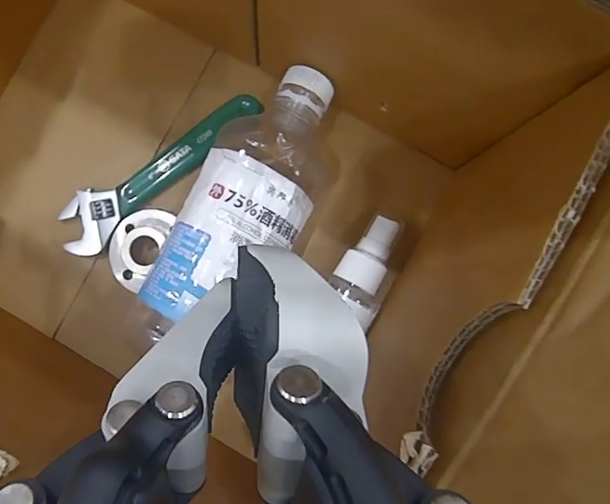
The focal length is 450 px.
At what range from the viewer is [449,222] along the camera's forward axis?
245 mm

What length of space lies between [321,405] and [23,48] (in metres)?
0.321

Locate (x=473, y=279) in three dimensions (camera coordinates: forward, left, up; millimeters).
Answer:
(178, -62, -12)

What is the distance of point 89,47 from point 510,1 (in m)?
0.256

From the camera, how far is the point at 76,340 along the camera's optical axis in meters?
0.274

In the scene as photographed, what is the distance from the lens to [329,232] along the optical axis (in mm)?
292

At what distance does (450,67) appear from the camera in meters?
0.204

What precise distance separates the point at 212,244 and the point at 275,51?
0.395ft

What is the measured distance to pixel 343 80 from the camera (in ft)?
0.846

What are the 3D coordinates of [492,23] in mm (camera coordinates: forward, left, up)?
(171, -65, 81)

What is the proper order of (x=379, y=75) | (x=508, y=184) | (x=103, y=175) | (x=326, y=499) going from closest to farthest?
(x=326, y=499)
(x=508, y=184)
(x=379, y=75)
(x=103, y=175)

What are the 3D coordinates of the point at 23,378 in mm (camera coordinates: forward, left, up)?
(208, 147, -66)

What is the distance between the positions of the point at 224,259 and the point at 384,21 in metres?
0.127

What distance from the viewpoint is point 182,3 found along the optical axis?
0.255 m

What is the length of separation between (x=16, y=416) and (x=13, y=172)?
0.586ft

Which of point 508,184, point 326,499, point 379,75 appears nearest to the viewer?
point 326,499

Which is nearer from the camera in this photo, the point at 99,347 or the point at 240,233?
the point at 240,233

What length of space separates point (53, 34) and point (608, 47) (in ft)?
1.013

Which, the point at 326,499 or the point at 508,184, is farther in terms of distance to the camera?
the point at 508,184

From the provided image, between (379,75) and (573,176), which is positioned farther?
(379,75)

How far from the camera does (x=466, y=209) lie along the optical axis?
0.757 feet

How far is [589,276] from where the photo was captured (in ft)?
0.450

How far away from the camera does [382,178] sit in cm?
29.3
